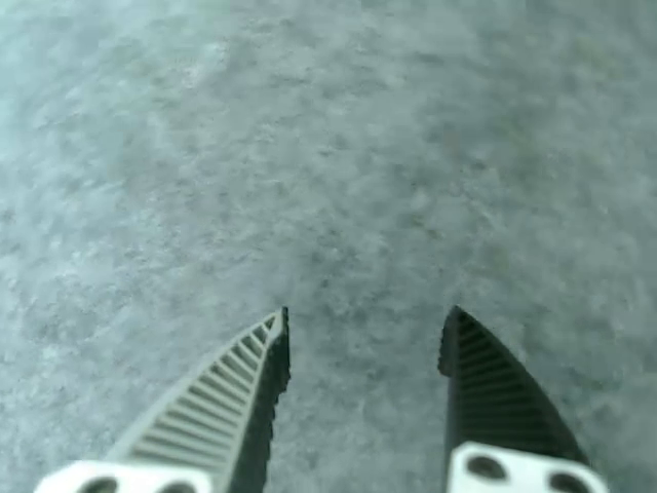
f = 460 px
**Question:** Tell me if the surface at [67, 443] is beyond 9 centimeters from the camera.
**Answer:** Yes

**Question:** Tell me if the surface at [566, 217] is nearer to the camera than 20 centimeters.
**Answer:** Yes

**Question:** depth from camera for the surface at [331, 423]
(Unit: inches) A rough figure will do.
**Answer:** 6 inches

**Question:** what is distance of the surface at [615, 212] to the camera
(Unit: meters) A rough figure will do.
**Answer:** 0.16 meters

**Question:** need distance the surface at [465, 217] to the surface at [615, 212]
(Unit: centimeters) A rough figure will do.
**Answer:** 5 centimeters

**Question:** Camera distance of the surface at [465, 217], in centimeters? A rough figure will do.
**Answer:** 16 centimeters

